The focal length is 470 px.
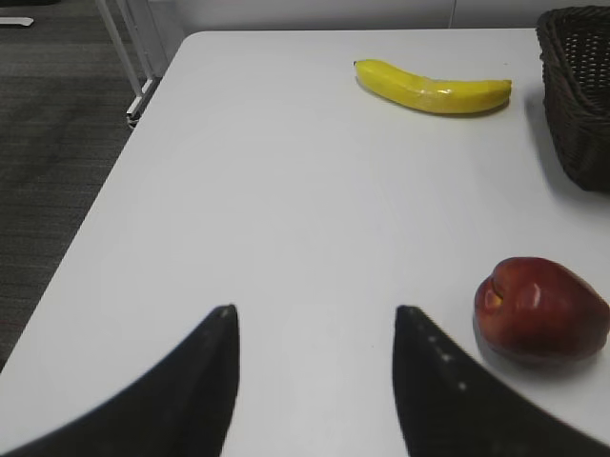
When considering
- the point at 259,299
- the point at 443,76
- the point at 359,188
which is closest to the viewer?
the point at 259,299

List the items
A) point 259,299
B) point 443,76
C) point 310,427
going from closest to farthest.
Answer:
point 310,427, point 259,299, point 443,76

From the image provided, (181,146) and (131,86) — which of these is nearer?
(181,146)

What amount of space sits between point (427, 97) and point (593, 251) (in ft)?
0.747

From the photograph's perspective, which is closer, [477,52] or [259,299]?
[259,299]

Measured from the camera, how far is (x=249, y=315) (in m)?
0.377

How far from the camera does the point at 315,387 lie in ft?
1.100

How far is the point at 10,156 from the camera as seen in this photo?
1.696m

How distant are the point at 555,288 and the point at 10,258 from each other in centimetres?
152.1

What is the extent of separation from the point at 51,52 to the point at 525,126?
2.270 metres

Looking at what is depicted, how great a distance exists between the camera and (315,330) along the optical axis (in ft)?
1.193

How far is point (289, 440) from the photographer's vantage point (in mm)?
313

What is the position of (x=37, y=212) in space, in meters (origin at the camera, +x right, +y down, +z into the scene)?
(-0.865, -0.010, 1.510)

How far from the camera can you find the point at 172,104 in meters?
0.581

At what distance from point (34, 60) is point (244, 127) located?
6.744 feet

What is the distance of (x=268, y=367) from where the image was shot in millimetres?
348

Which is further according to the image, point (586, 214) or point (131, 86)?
point (131, 86)

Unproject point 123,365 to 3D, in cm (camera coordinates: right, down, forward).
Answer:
(-14.0, 11.3, 35.7)

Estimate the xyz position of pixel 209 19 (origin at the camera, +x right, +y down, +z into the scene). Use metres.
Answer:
(-0.146, -0.290, 0.695)

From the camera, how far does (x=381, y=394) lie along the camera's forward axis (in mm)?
330

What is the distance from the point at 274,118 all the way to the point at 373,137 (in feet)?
0.389

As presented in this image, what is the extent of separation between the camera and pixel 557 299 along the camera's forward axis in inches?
11.56

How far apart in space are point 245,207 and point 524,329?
0.267 m
